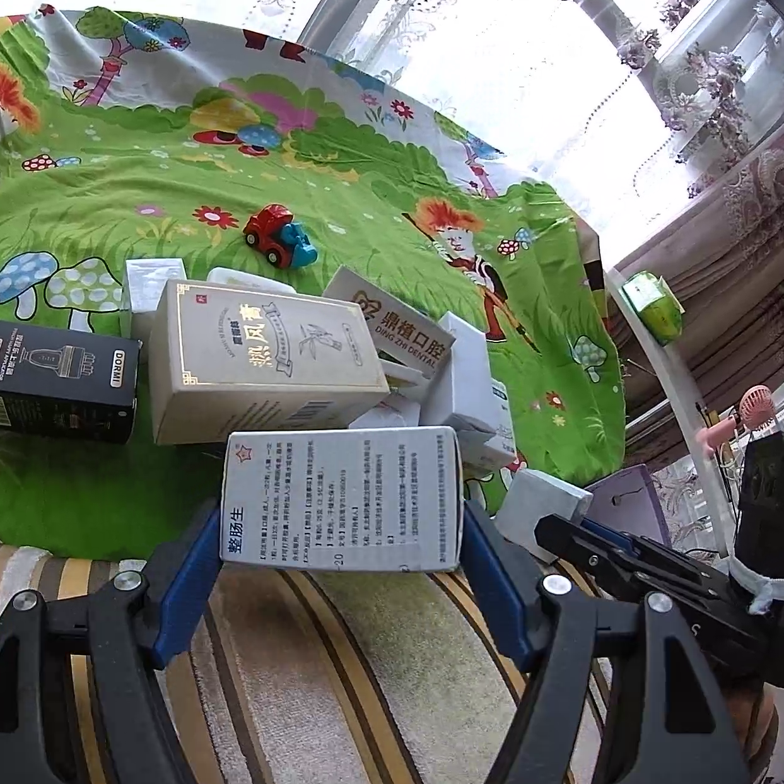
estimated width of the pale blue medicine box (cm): 3.8
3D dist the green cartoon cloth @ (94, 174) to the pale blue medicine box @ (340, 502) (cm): 35.5
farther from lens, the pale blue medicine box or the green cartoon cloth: green cartoon cloth
